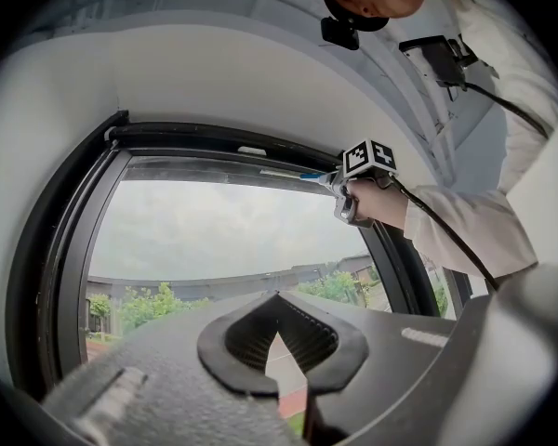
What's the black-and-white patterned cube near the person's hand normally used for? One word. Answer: Tracking
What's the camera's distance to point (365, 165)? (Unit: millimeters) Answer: 210 millimetres
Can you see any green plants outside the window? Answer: Yes, along the bottom of it.
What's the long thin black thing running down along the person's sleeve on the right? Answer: It's a black cable.
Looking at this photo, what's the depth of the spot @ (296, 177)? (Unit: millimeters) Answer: 514 millimetres
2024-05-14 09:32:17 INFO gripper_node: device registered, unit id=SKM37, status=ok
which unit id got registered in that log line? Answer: Unit id SKM37
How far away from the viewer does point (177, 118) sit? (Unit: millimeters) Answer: 323 millimetres
